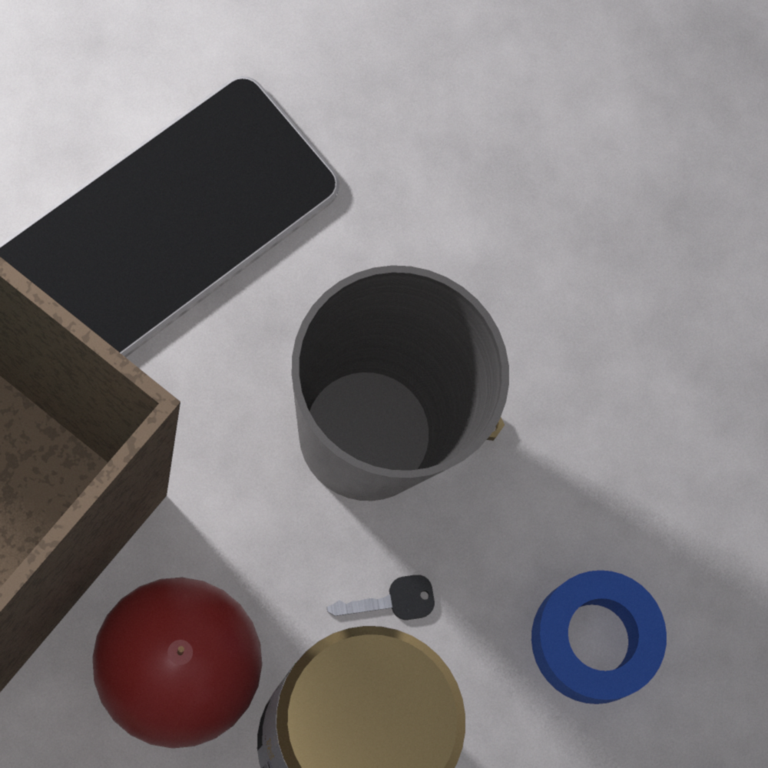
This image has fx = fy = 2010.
**the key at (397, 600) vs point (312, 761), which is further away
[A] the key at (397, 600)
[B] point (312, 761)**
A

**Given 20 inches, is the cup at (395, 380) nearer the camera than that?
[A] No
[B] Yes**
A

**What's the as-the-crow-flies distance from the key at (397, 600) to the phone at (176, 216)?
[A] 8 inches
[B] 17 inches**
A

**How far is the phone at (176, 216) from where the picture was taken?
[A] 57 inches
[B] 36 inches**
B

**how far away is point (312, 761) from the cup at (395, 380)
[A] 5 inches
[B] 8 inches**
B

